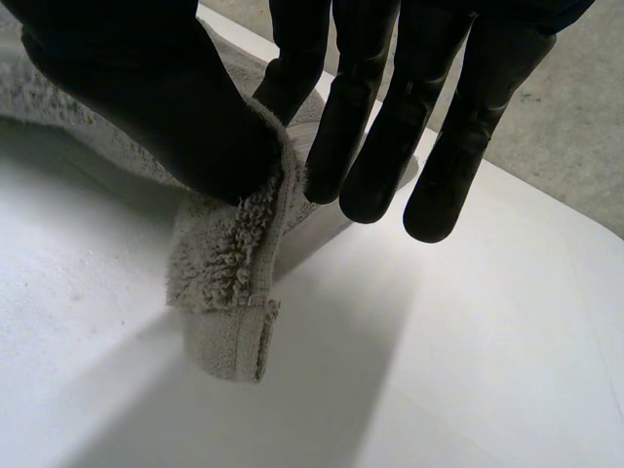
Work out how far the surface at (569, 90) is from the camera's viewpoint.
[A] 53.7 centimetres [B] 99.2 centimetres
A
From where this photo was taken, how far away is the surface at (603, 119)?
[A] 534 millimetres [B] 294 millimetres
A
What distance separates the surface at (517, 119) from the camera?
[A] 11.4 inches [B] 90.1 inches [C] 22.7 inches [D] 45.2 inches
C
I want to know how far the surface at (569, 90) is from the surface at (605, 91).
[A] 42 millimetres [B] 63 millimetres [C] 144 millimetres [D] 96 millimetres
A
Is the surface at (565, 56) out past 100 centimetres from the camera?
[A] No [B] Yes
A
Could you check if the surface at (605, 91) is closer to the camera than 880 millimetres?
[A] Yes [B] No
A
